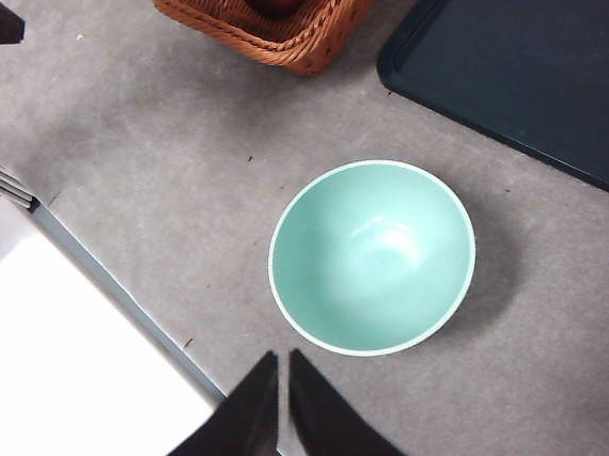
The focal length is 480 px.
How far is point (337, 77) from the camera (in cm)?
39.7
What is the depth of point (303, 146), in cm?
38.7
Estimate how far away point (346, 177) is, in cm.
31.4
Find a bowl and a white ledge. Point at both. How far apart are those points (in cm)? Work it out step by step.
Bowl: at (373, 254), depth ≈ 33.4 cm
White ledge: at (59, 348), depth ≈ 41.3 cm
Difference across the image ≈ 26.6 cm
Depth difference = 41.3 − 33.4 = 7.9 cm
Straight-line distance = √(difference across the image² + depth difference²) = √(26.6² + 7.9²) = 27.7 cm
